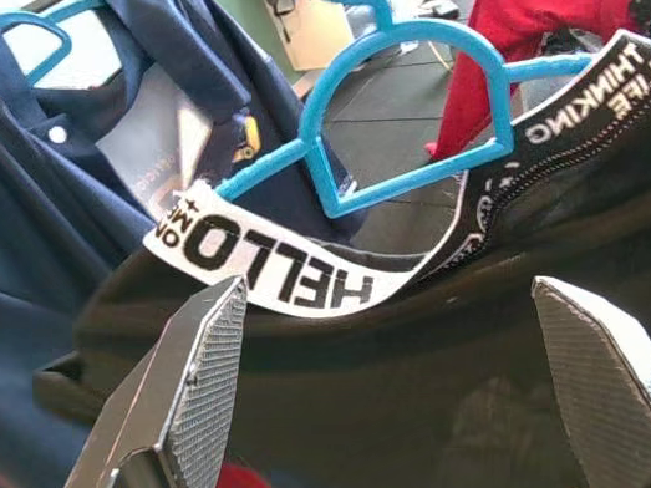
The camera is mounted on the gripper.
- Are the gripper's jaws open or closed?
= The gripper's jaws are open.
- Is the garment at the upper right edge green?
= No, it's red.
- is the surface at [217, 390] behind the spot at [269, 269] depth-wise
= no
- what depth is the surface at [234, 228] at
[cm] Number only.
= 21.5
- Figure out whether the surface at [177, 446] or the surface at [215, 13] is nearer the camera.
= surface at [177, 446]
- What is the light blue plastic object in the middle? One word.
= Hanger
